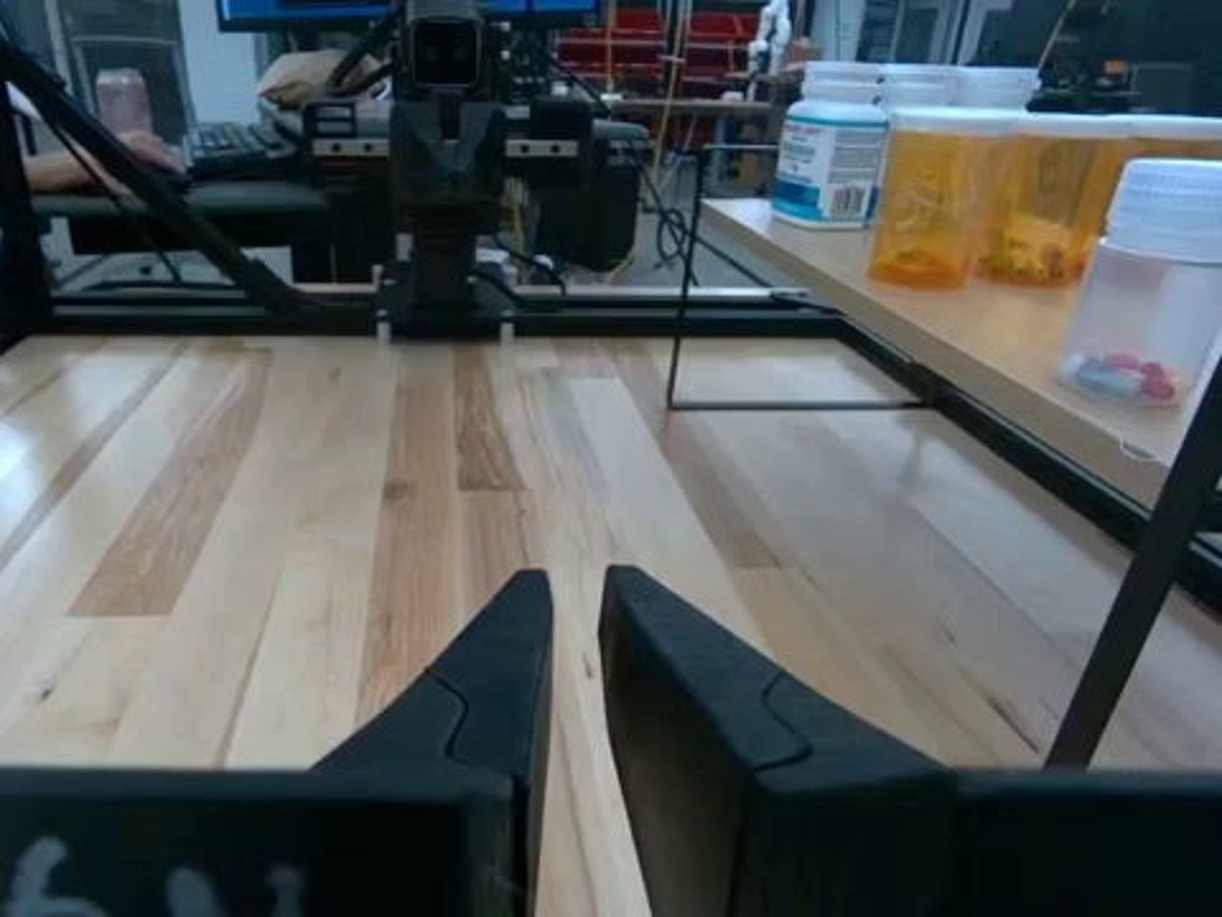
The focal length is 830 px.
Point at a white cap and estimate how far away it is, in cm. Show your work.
Location: (1192, 202)
Opposite edges: (1187, 259), (1198, 162)
Apparent size = √((1198 - 1187)² + (259 - 162)²) = 98 px
True size ≈ 2.6 cm
Depth = focal length × true size / apparent size = 830 × 2.6 / 98 = 22.0 cm
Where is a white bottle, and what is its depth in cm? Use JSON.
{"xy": [836, 126], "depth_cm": 43.6}
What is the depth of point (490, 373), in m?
0.659
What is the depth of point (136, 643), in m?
0.352
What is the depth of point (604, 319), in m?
0.759
